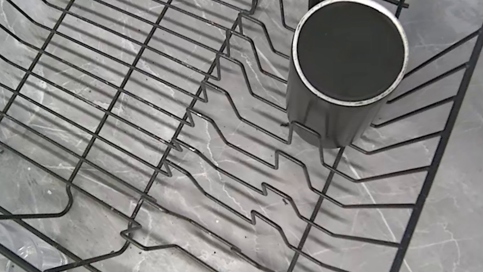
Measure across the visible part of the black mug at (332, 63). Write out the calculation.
Physical size ≈ 7.3 cm
Edge pixels: (291, 49), (396, 85)
Apparent size = sqrt((396 - 291)^2 + (85 - 49)^2) = 111 px
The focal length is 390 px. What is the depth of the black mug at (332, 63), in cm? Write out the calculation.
Depth = focal length * physical size / apparent size = 390 * 7.3 / 111 = 25.6 cm
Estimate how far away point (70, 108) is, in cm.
42.9
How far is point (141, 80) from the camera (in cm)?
42.6
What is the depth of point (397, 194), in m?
0.359
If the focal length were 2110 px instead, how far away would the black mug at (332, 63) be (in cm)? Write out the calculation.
Depth = focal length * physical size / apparent size = 2110 * 7.3 / 111 = 138.8 cm
